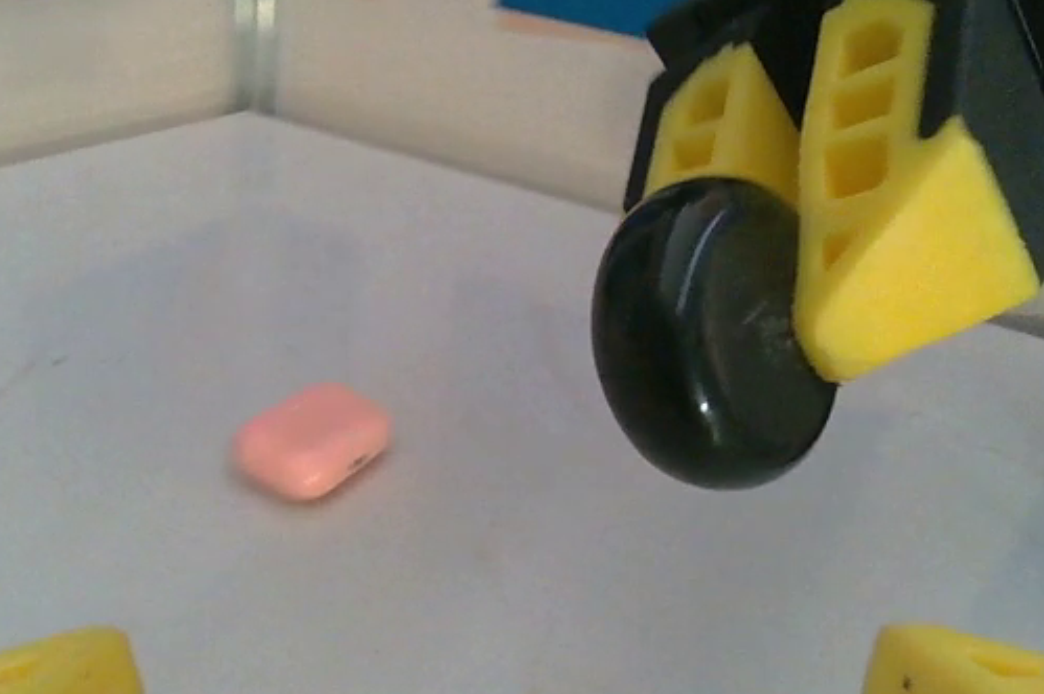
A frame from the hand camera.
From this photo, how wide is the smaller pink charging case seen at (312, 442)? I need it in cm. A rough figure will do. Leave out the unit.
6

If you measured the round black charging case seen at (714, 362) with a tape, what would you get along its longest side? I need it in cm. A rough figure will do. Leave out the unit.
5

Which has the larger depth value, the smaller pink charging case seen at (312, 442) or the round black charging case seen at (714, 362)?
smaller pink charging case

Ignore everything else; how wide is the round black charging case seen at (714, 362)? I need it in cm. A rough figure will do. Leave out the unit.
3

